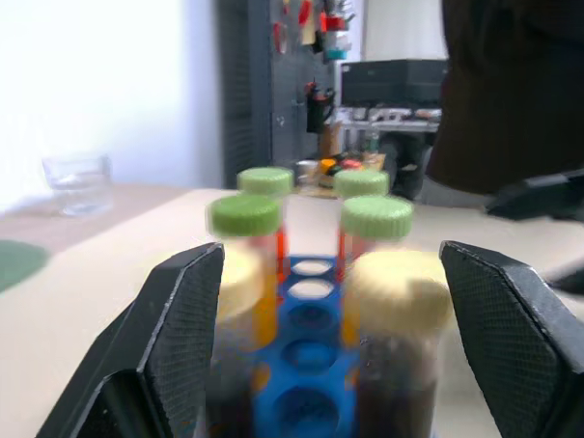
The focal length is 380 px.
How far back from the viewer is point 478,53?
23.14 inches

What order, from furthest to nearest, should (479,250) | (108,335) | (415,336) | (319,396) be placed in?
(319,396)
(415,336)
(479,250)
(108,335)

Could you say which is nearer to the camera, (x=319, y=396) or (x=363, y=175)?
(x=319, y=396)

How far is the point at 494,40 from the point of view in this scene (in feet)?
1.846

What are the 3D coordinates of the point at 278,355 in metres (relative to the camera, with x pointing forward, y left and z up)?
(0.198, 0.007, -0.071)

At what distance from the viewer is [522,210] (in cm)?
24.0

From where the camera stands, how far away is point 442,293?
0.337 ft

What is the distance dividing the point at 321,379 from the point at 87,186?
531 mm

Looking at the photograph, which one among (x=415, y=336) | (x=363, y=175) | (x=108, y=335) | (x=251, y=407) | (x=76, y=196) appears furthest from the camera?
(x=76, y=196)

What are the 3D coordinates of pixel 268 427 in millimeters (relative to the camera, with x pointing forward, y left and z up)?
(156, 9, -86)

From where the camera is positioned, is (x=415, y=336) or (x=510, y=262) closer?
(x=510, y=262)

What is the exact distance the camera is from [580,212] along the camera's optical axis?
24.8 cm

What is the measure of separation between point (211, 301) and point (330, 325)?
14.5cm

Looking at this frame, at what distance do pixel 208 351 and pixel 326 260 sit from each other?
0.224 metres

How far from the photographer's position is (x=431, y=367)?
0.115 m

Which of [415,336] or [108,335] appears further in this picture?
[415,336]

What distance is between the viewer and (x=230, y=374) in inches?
4.98

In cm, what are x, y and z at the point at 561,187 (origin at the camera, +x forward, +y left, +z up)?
(23.5, -16.9, 2.0)

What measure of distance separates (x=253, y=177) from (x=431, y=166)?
58.1cm

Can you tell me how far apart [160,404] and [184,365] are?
0.41 inches

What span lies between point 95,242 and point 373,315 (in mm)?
453

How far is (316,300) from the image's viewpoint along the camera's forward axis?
25.0cm

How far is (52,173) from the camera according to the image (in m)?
0.552
